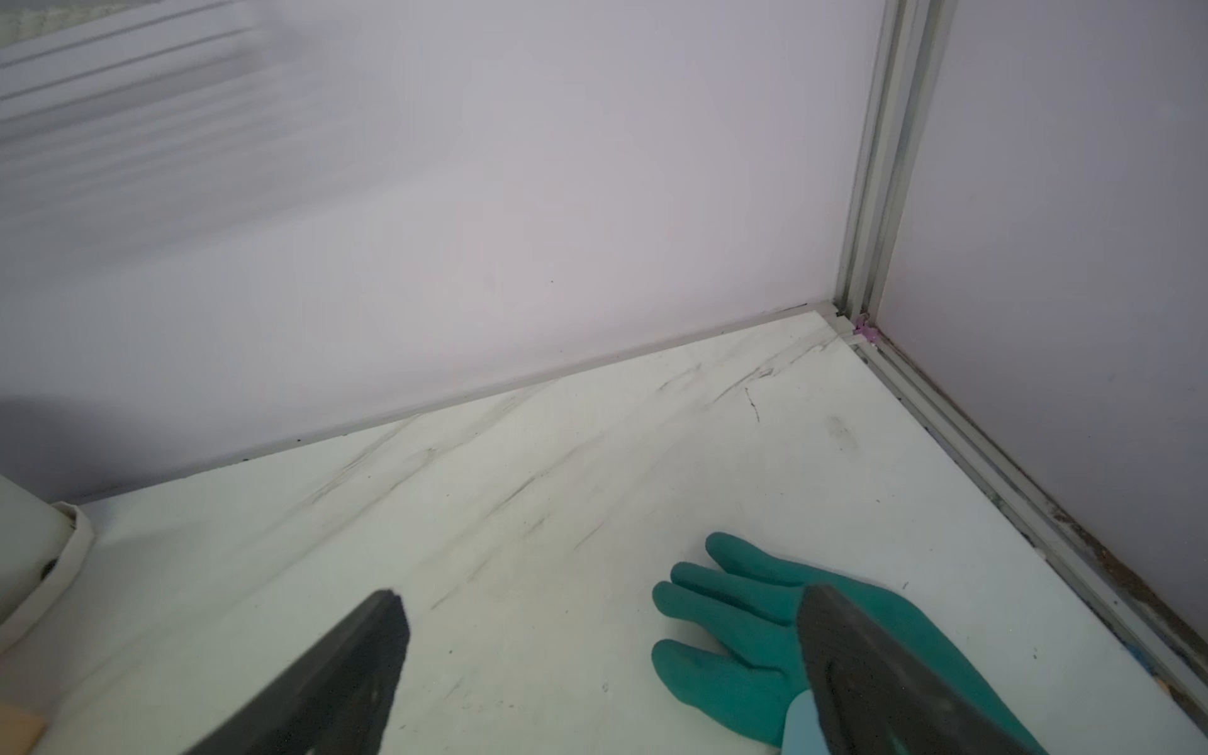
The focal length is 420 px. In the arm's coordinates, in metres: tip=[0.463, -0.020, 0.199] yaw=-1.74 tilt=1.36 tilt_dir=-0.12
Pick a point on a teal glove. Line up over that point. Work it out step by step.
Teal glove: pixel (731, 621)
Spot straight below the gripper: below the image
Offset right in the image ~ 0.041 m
Offset up in the image ~ 0.056 m
Image right, in the arm's axes = (cos(yaw), sin(yaw)) = (cos(-1.74), sin(-1.74)) = (-0.168, -0.986)
Image up, in the arm's axes = (-sin(yaw), cos(yaw)) = (0.986, -0.168)
Move = offset right * image right + offset up * image up = 0.041 * (-0.168, -0.986) + 0.056 * (0.986, -0.168) = (0.048, -0.050) m
Goal = tip + move = (0.463, -0.020) + (0.048, -0.050) = (0.511, -0.070) m
Distance to move = sqrt(0.048**2 + (-0.050)**2) = 0.069 m
Lined up before the move (within 0.02 m)? 0.069 >= 0.02, so no
